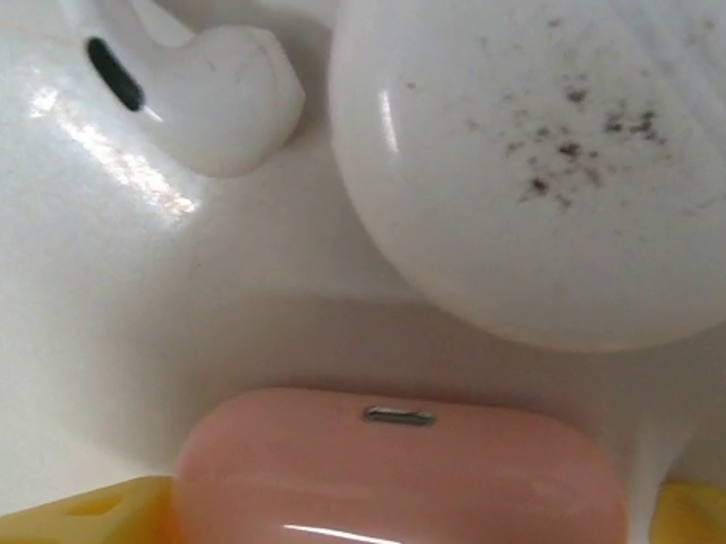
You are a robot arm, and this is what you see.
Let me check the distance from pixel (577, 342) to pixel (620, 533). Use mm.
Looks like 28 mm.
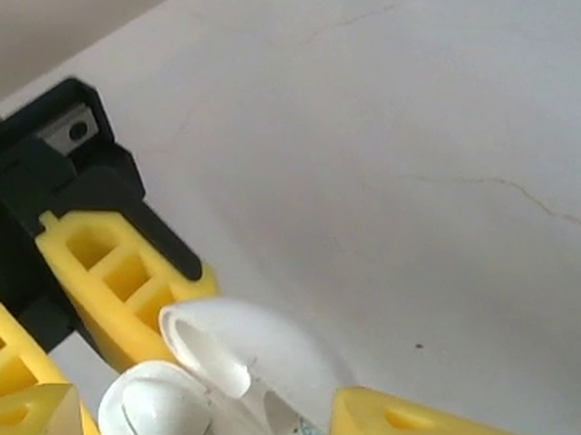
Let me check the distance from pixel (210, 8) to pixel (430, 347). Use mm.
Looks like 412 mm.
